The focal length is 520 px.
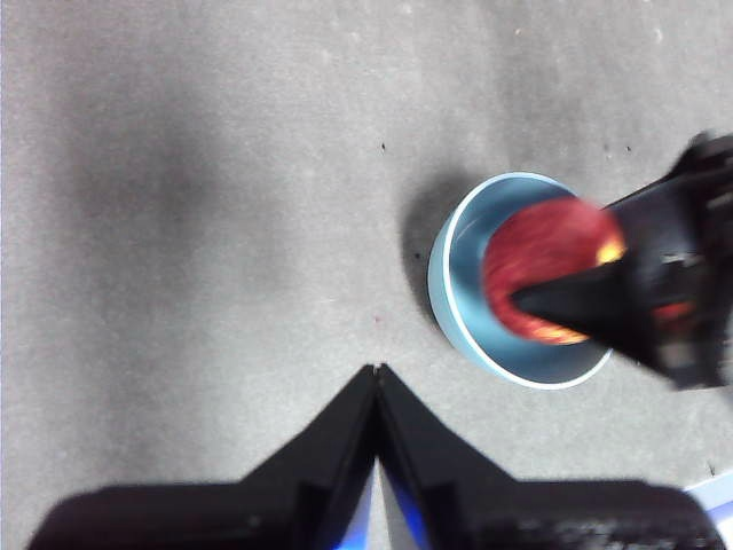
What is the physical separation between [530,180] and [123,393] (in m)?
0.235

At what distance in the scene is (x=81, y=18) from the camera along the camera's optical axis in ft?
0.894

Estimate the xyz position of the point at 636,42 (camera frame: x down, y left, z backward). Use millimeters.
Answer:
(-194, -217, -435)

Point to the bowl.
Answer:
(458, 305)

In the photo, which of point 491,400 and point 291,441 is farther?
point 491,400

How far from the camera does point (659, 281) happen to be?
209 millimetres

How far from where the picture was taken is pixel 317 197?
0.300 meters

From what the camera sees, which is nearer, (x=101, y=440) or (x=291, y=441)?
(x=291, y=441)

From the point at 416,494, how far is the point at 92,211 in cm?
23.8

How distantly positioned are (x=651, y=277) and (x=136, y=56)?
27.4cm

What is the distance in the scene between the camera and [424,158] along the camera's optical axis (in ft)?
1.095

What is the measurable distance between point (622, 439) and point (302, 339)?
0.225 metres

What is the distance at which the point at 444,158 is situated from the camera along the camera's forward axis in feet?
1.115

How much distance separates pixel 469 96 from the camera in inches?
14.10

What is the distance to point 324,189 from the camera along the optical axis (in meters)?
0.303

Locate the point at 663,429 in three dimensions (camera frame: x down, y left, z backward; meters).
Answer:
(0.106, -0.199, -0.360)

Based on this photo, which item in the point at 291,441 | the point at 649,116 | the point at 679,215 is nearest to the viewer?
the point at 291,441

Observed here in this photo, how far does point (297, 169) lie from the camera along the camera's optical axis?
0.983 ft
